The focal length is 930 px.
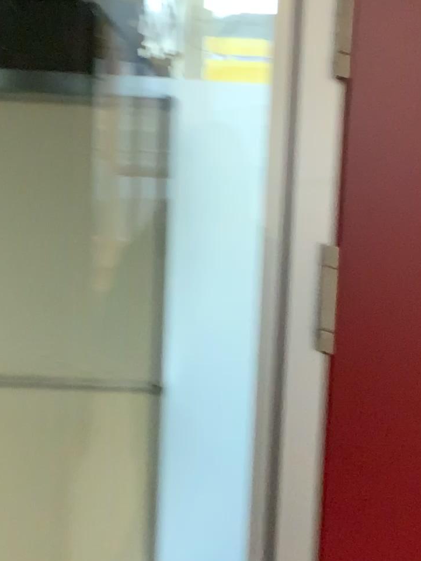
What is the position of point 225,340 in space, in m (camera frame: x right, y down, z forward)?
(0.02, 0.07, 1.13)

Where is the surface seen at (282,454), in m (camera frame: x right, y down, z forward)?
(0.08, 0.20, 1.08)

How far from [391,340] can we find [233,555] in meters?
0.35

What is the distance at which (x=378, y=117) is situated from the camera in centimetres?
101

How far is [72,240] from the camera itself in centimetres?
116

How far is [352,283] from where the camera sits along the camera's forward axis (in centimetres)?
103

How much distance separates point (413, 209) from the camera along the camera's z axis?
1.02 meters

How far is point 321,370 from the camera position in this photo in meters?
1.04

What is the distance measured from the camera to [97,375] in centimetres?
117

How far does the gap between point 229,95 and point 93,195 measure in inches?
8.2

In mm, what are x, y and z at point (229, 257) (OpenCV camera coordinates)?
(23, -28, 1120)

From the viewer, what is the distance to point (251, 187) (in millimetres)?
1092

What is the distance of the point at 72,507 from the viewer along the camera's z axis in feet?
3.91

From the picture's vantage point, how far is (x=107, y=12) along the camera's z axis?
1.27 m
